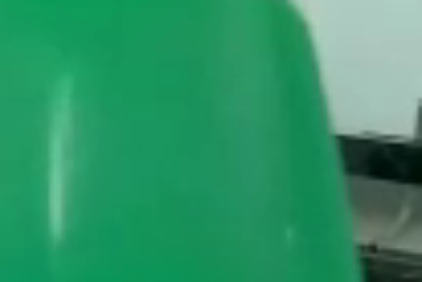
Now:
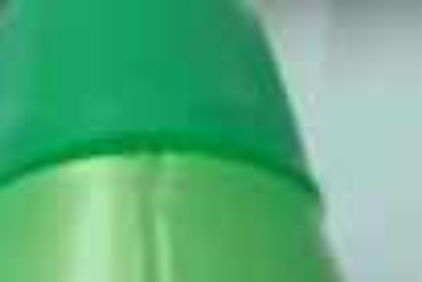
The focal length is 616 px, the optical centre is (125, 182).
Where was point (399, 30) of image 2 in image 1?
out of view
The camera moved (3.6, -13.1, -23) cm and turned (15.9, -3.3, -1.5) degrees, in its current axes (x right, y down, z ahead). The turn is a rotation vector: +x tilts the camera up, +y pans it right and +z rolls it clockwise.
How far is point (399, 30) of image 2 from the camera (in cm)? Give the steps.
In image 1: out of view, so can't triangulate
Estimated depth ≈ 279.8 cm
